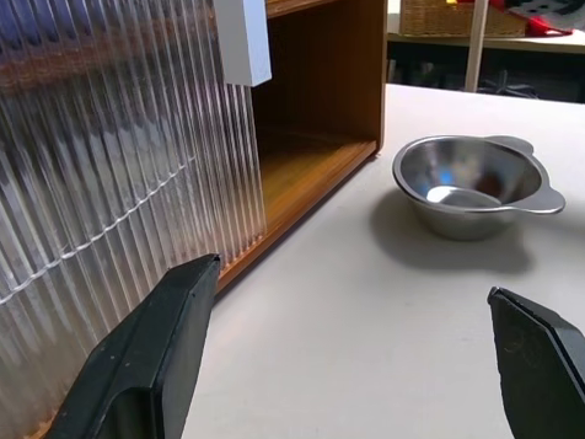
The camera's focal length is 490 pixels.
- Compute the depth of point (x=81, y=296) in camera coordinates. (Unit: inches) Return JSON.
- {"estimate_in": 9.1}
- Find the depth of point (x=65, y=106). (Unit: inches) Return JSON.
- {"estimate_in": 8.2}
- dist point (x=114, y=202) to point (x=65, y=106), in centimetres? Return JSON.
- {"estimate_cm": 5.0}
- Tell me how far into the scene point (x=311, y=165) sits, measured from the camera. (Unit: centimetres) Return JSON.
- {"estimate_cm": 45.0}
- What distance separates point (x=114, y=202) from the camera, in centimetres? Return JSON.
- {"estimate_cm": 23.8}
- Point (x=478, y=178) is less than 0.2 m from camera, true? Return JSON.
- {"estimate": false}
